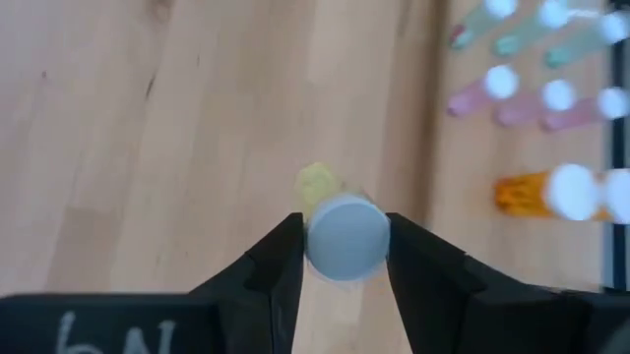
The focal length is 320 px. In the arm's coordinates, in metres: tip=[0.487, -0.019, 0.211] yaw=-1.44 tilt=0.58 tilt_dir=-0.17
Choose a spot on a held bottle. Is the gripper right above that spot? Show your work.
Held bottle: pixel (344, 236)
Spot straight below the gripper: (345, 229)
Offset right in the image ≈ -0.005 m
Offset up in the image ≈ -0.002 m
Image right, in the arm's axes = (cos(yaw), sin(yaw)) = (cos(-1.44), sin(-1.44)) = (0.130, -0.991)
Image up, in the arm's axes = (-sin(yaw), cos(yaw)) = (0.991, 0.130)
Move = offset right · image right + offset up · image up = -0.005 · (0.130, -0.991) + (-0.002) · (0.991, 0.130) = (-0.003, 0.005) m
New position = tip + move = (0.487, -0.019) + (-0.003, 0.005) = (0.484, -0.014) m
Length of the move = √((-0.003)² + 0.005²) = 0.006 m
Lined up (within 0.02 m)? 0.006 < 0.02, so yes
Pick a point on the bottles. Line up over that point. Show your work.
Bottles: pixel (551, 192)
Spot straight below the gripper: (345, 229)
Offset right in the image ≈ 0.199 m
Offset up in the image ≈ 0.032 m
Image right, in the arm's axes = (cos(yaw), sin(yaw)) = (cos(-1.44), sin(-1.44)) = (0.130, -0.991)
Image up, in the arm's axes = (-sin(yaw), cos(yaw)) = (0.991, 0.130)
Move = offset right · image right + offset up · image up = 0.199 · (0.130, -0.991) + 0.032 · (0.991, 0.130) = (0.058, -0.193) m
New position = tip + move = (0.487, -0.019) + (0.058, -0.193) = (0.545, -0.212) m
Length of the move = √(0.058² + (-0.193)²) = 0.202 m
Lined up already (within 0.02 m)? 0.202 ≥ 0.02, so no
